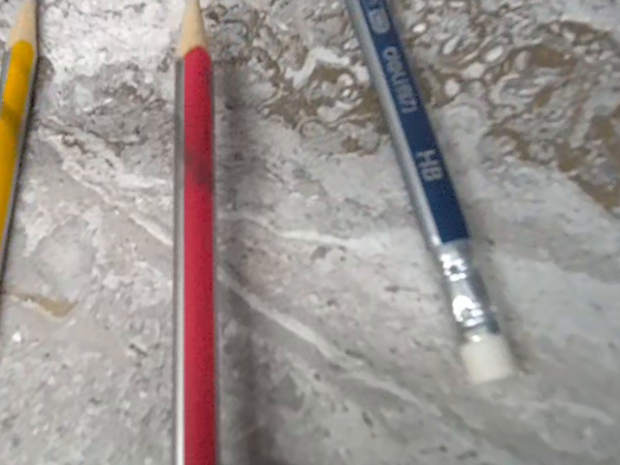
Quick one: how much further out is pixel 112,114 than pixel 196,391? Roughly is fine.
Answer: 3 centimetres
Of pixel 168,51 and the bare-tipped red pencil @ 197,236, is the latter farther from the camera?
[A] No
[B] Yes
Answer: [A]
Find the distance between pixel 348,11 and the camera.
[A] 12 centimetres
[B] 23 centimetres
[C] 44 centimetres
Answer: [A]
From the camera, how far is pixel 164,97?
[A] 13 centimetres
[B] 59 centimetres
[C] 28 centimetres
[D] 126 centimetres
Answer: [A]
camera to pixel 1,464 distance pls
[A] 7 centimetres
[B] 12 centimetres
Answer: [B]
Compute the depth of pixel 217,242 in camera coordinates.
[A] 21 centimetres
[B] 7 centimetres
[C] 12 centimetres
Answer: [C]
